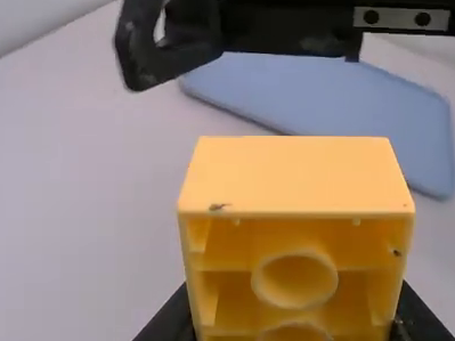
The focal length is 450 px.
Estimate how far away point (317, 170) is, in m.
0.07
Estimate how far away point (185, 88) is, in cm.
55.6
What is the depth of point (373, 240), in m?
0.06
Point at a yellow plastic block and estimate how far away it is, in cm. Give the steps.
Pixel: (295, 222)
Edge pixels: (186, 268), (404, 268)
Span in the image = 404 - 186 = 218 px
Real span: about 3.1 cm
Depth = focal length * real span / span in the image = 450 * 3.1 / 218 = 6.4 cm
